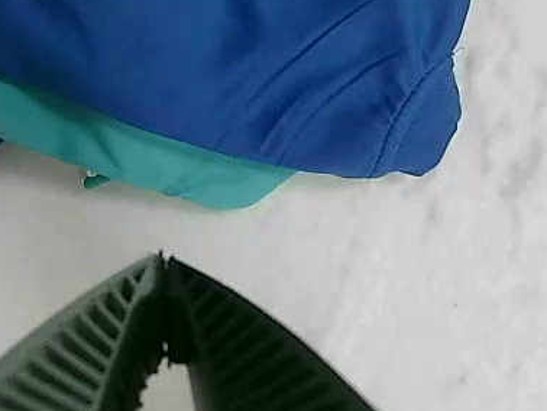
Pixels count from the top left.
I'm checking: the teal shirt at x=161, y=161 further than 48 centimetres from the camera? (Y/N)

N

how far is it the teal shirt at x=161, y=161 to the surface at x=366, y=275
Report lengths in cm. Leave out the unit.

10.1

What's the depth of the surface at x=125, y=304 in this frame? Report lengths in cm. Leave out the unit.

11.3

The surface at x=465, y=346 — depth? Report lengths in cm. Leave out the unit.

28.4

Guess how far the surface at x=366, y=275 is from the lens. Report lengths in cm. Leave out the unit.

29.0

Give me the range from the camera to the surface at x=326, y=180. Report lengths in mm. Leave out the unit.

295

